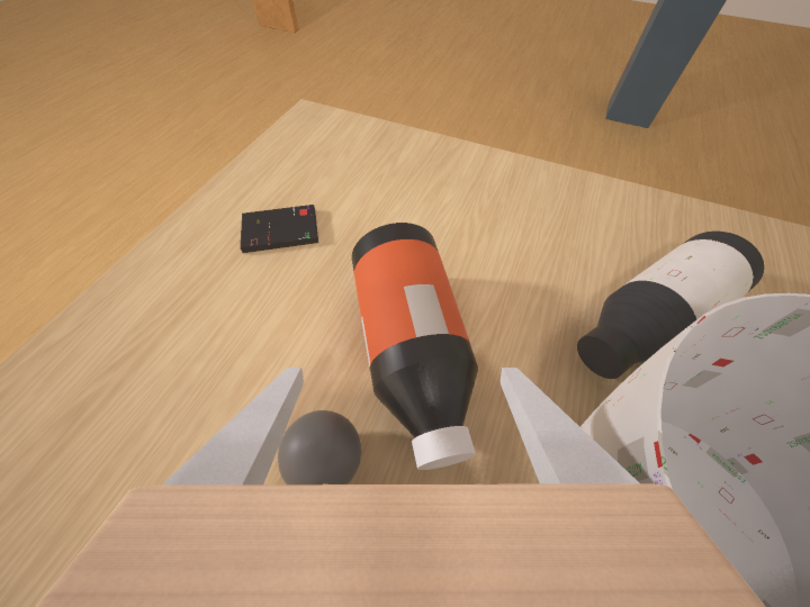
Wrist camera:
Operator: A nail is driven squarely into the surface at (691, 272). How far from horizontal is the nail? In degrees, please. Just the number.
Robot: 80
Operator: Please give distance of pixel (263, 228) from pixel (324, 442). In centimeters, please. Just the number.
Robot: 19.6
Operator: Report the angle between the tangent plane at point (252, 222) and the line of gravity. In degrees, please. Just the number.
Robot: 90
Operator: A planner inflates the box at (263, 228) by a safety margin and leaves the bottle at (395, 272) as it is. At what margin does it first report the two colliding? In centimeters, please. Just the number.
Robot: 5.8
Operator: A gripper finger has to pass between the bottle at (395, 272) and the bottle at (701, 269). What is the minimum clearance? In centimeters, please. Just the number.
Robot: 7.1
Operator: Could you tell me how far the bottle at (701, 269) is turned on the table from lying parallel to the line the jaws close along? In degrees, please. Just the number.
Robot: 34
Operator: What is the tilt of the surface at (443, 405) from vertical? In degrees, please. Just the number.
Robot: 57
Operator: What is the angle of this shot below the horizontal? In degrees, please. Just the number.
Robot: 57
